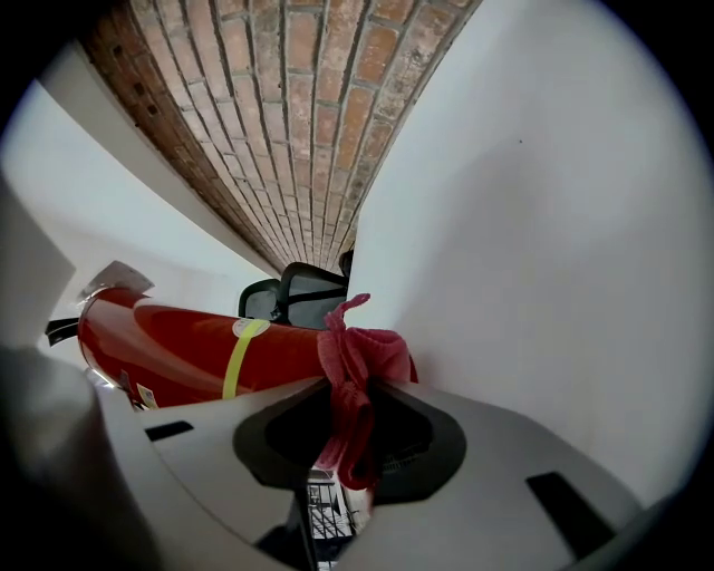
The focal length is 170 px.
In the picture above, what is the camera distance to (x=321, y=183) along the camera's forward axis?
0.48m

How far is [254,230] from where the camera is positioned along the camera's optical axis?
0.92 meters

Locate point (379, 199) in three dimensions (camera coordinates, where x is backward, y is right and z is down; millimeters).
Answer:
(-352, 63, -219)

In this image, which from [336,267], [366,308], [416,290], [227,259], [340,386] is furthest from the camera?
[336,267]

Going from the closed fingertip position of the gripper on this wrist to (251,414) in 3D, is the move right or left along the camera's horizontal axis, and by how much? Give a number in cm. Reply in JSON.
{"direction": "left", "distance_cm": 3.4}

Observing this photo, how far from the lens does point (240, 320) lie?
0.14m

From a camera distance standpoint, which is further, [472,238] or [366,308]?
[366,308]

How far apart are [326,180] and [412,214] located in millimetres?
405

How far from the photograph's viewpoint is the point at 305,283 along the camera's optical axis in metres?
0.66

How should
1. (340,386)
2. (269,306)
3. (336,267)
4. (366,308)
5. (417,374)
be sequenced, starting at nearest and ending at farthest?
(340,386) → (417,374) → (366,308) → (269,306) → (336,267)

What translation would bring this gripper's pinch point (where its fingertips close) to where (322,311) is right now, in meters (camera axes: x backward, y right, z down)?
(-0.634, -0.124, 0.024)

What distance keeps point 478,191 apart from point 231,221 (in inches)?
44.03

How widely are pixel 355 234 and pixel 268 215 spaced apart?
1.462 ft

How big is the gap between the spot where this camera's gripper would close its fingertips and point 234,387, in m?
0.09

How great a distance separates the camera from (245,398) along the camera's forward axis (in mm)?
64

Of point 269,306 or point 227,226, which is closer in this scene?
point 269,306

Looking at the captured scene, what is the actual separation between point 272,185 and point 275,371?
0.63 meters

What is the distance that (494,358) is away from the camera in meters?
0.07

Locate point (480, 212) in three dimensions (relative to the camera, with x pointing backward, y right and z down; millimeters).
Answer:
(-92, 88, -56)

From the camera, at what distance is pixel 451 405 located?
6.2cm

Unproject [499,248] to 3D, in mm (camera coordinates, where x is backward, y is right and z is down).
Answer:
(-78, 85, -27)

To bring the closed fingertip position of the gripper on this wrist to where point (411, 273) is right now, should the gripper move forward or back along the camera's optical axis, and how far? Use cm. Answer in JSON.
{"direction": "forward", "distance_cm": 7.2}

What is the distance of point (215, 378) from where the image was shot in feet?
0.35

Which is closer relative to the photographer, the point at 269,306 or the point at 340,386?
the point at 340,386

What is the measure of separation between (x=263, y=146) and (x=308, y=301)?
561 mm

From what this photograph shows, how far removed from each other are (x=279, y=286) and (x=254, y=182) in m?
0.41

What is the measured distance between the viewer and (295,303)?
0.66m
